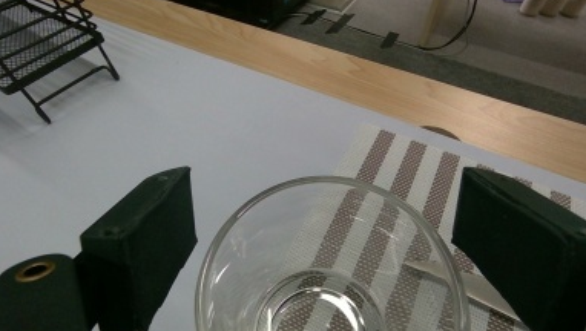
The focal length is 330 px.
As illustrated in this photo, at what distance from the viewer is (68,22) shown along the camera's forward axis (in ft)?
0.912

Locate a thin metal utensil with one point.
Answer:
(465, 281)

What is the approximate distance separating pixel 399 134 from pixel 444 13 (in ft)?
5.206

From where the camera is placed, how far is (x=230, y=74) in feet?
0.926

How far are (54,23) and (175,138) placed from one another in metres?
0.210

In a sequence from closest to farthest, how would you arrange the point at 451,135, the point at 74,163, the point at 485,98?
the point at 74,163 → the point at 451,135 → the point at 485,98

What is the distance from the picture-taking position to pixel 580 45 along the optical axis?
4.475 ft

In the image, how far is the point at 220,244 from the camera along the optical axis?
86 millimetres

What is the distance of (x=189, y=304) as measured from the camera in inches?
6.73

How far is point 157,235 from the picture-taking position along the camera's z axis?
0.241 feet

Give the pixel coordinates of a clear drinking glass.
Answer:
(329, 287)

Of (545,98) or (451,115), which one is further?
(545,98)

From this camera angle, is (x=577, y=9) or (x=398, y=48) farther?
(x=577, y=9)

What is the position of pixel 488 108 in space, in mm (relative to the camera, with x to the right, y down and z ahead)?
(166, -49, 278)

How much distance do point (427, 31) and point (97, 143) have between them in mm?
1389

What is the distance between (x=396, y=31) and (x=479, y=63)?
368 mm

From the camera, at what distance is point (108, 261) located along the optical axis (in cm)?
6.3

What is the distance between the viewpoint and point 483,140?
0.258 metres

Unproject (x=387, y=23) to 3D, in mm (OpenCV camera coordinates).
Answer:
(425, -638, 1486)
